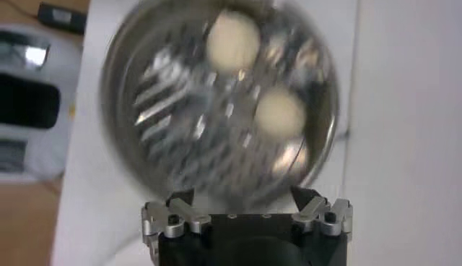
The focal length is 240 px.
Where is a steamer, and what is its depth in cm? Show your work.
Location: (129, 145)
Endpoints: (102, 104), (338, 104)
Size in pixels = 338 - 102 = 236 px
Physical size ≈ 27.7 cm
Distance from the camera = focal length * physical size / size in pixels = 240 * 27.7 / 236 = 28.2 cm
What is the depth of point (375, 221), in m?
0.57
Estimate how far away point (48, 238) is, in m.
1.09
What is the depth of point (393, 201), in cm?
58.6
